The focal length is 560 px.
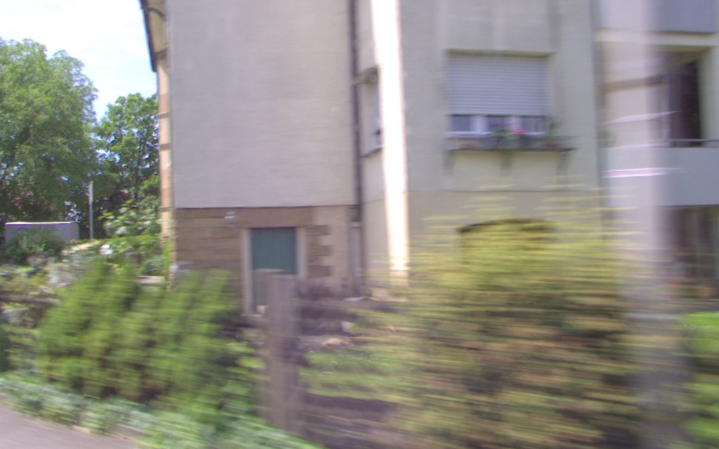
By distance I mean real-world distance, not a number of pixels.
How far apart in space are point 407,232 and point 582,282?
6425 mm

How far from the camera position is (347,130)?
36.4 feet

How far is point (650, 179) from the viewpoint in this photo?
259 cm

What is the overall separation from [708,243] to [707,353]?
5.60 metres

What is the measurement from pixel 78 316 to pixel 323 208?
7.10m

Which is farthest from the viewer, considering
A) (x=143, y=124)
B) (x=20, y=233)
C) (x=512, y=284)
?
(x=143, y=124)

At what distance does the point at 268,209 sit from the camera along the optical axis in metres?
10.6

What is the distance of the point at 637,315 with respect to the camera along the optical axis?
2561 millimetres

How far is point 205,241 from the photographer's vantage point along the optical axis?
1018cm

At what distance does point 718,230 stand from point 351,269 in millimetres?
6879

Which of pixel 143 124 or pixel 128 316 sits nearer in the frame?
pixel 128 316

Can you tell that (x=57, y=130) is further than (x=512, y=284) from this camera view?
Yes

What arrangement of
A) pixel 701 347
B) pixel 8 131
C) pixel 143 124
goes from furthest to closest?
1. pixel 143 124
2. pixel 8 131
3. pixel 701 347

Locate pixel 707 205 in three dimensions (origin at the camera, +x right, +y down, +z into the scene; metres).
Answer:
(6.25, -0.33, 10.99)

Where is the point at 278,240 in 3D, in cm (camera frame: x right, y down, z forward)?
(-160, 30, 1084)

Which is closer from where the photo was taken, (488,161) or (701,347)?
(701,347)

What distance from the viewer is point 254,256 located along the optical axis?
10.7m

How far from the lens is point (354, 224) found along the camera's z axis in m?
11.0

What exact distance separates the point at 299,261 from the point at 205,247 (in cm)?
183

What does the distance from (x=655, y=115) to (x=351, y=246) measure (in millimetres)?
8551

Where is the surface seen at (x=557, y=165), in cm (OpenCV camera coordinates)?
(334, -97, 1007)

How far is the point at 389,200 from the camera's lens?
383 inches

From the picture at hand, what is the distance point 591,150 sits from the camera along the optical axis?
10.3m
